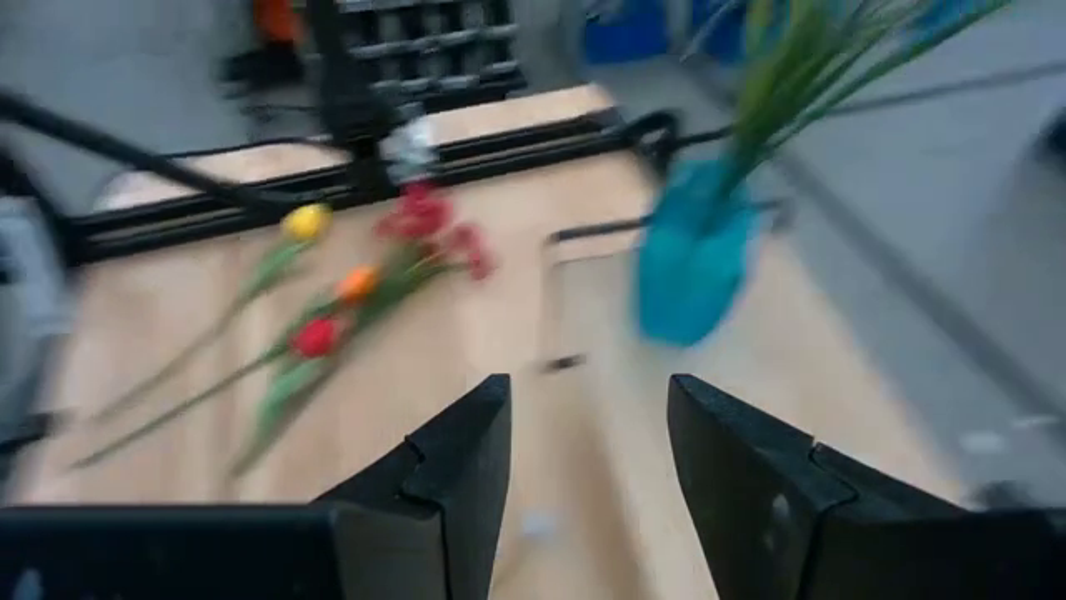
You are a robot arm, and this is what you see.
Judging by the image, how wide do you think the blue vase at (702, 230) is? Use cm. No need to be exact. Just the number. 6
